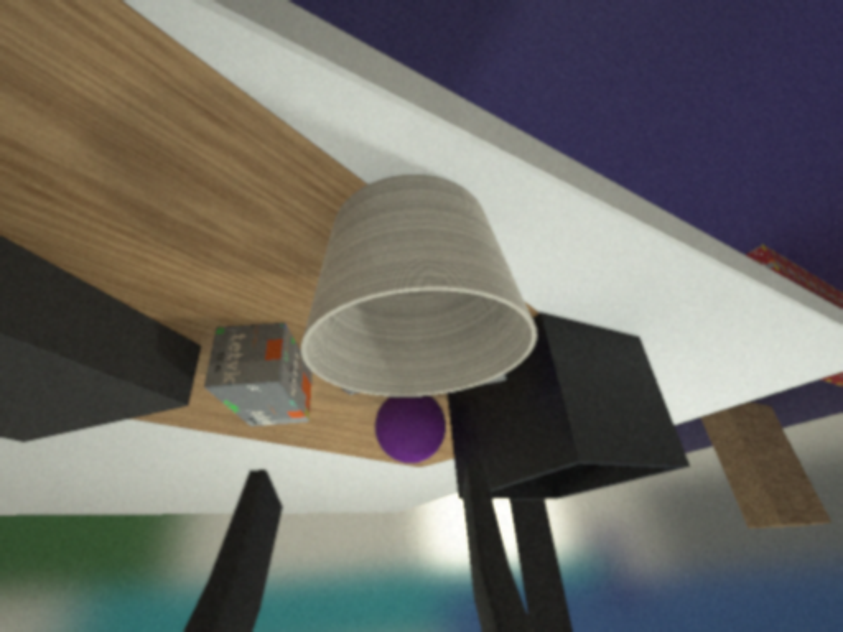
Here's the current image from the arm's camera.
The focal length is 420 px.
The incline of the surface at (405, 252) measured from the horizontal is 81°.
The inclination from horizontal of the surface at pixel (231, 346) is 90°.
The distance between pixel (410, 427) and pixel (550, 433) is 13.1 cm.
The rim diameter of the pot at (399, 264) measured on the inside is 9.8 cm.
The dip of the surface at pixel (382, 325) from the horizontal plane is 81°.
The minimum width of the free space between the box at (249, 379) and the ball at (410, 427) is 6.8 cm.
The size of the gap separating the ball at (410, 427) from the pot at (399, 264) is 14.1 cm.
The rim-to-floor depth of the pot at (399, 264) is 6.2 cm.
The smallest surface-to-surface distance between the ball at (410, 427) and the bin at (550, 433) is 0.6 cm.
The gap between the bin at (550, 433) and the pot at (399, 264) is 7.4 cm.
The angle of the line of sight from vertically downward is 59°.
